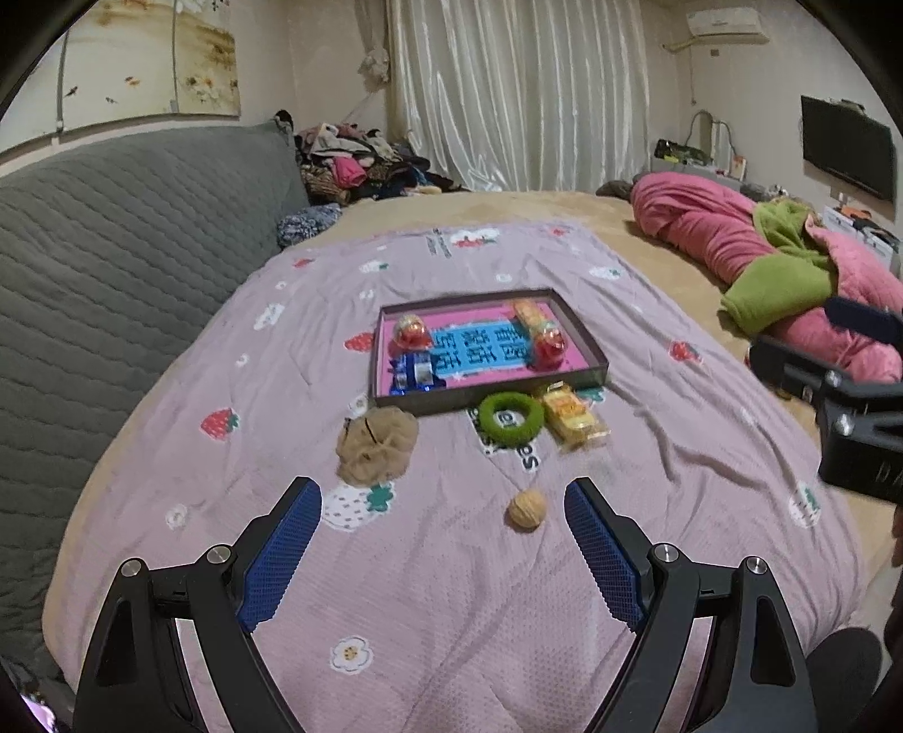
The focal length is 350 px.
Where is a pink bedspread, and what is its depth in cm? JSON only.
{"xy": [706, 220], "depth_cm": 66.3}
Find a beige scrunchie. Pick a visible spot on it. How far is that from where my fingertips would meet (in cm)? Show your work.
Where the fingertips would meet: at (445, 477), depth ≈ 13.1 cm
Beige scrunchie: at (374, 446), depth ≈ 34.0 cm
Forward = object depth − fingertip depth = 34.0 − 13.1 = 20.9 cm
Right of the fingertips ≈ -7.1 cm
Down from the fingertips ≈ 2.5 cm
Straight-line distance = √(forward² + right² + down²) = √(20.9² + (-7.1)² + 2.5²) = 22.2 cm
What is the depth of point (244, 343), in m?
0.566
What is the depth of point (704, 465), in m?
0.296
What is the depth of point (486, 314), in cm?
57.6
